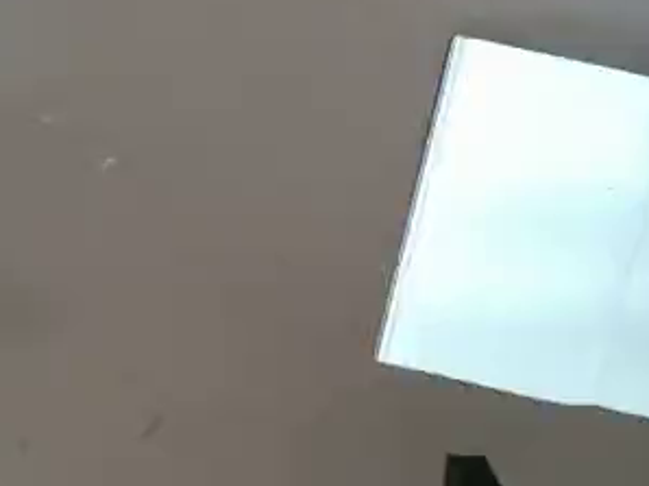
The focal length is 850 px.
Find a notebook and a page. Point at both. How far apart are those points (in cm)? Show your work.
Notebook: at (630, 243), depth: about 53.6 cm
Page: at (525, 227), depth: about 53.3 cm
Difference across the image: about 6.9 cm
Depth difference = 53.6 - 53.3 = 0.3 cm
Straight-line distance = sqrt(difference across the image^2 + depth difference^2) = sqrt(6.9^2 + 0.3^2) = 6.9 cm
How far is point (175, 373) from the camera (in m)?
0.546
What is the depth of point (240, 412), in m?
0.552
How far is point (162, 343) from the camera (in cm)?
54.3
